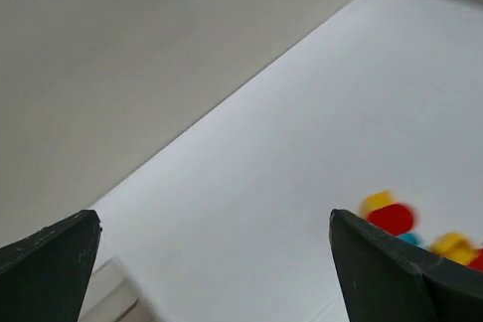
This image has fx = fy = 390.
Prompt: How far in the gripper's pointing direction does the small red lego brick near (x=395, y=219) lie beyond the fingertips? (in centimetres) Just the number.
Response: 17.1

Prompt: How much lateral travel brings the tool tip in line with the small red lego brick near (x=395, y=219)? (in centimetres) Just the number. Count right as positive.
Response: 21.0

